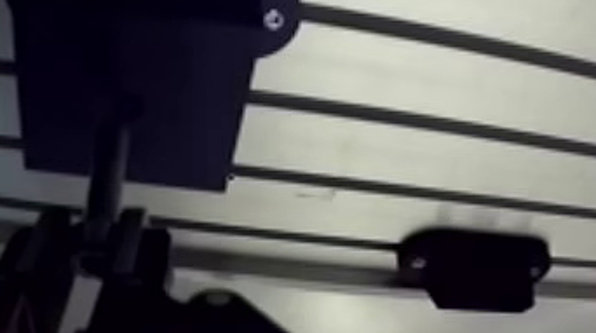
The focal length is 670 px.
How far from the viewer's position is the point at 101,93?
204mm

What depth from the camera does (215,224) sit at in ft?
1.234

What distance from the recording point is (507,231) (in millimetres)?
388

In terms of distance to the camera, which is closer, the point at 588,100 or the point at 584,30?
the point at 584,30

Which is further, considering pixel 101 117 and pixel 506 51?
pixel 506 51

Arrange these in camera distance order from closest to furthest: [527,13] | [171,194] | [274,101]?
1. [527,13]
2. [274,101]
3. [171,194]

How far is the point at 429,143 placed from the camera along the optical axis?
1.083ft

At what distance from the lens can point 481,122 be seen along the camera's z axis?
0.321 meters

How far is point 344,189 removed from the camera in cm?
35.3

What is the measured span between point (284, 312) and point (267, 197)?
100mm

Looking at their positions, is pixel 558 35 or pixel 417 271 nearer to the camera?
pixel 558 35

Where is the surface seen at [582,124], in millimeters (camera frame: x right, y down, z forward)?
(148, -21, 323)

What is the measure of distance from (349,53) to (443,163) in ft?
0.295

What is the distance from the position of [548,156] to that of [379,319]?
16.1 centimetres

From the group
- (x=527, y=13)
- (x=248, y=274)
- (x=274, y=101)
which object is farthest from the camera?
(x=248, y=274)

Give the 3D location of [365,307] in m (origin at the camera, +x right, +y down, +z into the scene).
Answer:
(0.043, 0.089, 0.418)

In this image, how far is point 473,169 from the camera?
0.345 metres

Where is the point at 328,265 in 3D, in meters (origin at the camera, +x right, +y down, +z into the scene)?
(0.019, 0.060, 0.403)

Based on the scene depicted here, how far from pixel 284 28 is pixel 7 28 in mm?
118

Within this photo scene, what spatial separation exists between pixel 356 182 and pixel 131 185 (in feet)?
0.389

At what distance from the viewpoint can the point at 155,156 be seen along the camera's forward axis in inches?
8.85

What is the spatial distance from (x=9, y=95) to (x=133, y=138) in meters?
0.110

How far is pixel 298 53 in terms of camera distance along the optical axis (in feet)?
0.933
